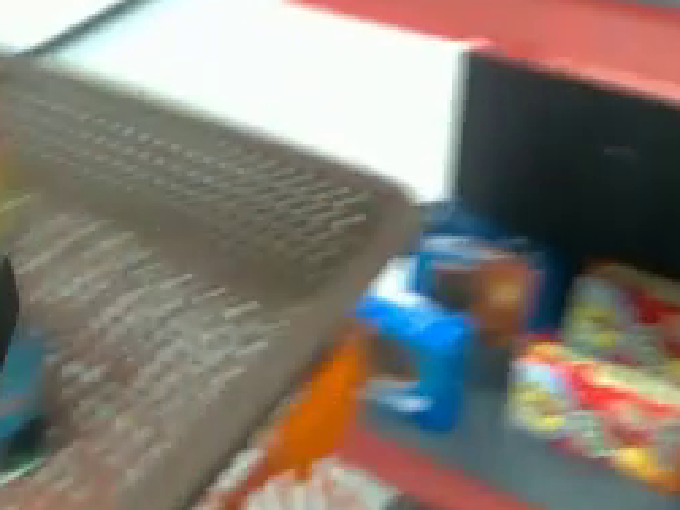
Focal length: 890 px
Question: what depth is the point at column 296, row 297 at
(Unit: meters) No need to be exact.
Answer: About 0.45 meters

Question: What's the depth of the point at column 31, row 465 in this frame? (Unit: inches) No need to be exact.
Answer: About 15 inches

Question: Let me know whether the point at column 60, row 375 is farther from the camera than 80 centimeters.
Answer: Nope

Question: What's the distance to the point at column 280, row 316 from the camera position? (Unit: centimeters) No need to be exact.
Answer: About 45 centimeters

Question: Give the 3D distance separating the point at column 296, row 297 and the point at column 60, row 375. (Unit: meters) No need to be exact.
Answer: About 0.12 meters

